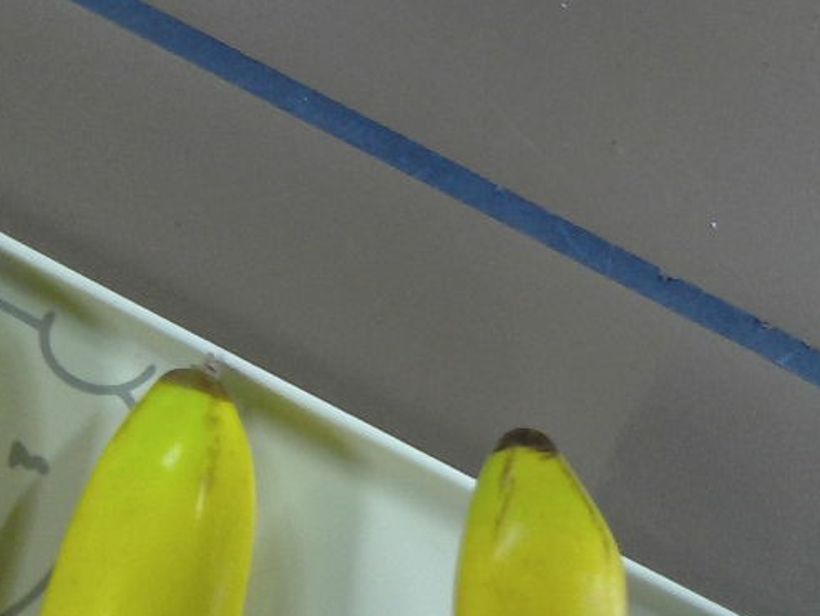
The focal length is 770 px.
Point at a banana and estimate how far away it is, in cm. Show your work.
Position in the image: (540, 586)
Edges: (460, 545), (616, 545)
Apparent span = 616 - 460 = 156 px
Actual span ≈ 3.0 cm
Depth = focal length × actual span / apparent span = 770 × 3.0 / 156 = 14.8 cm
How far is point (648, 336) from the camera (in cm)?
21.8
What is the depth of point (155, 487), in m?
0.163
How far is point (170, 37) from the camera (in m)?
0.222
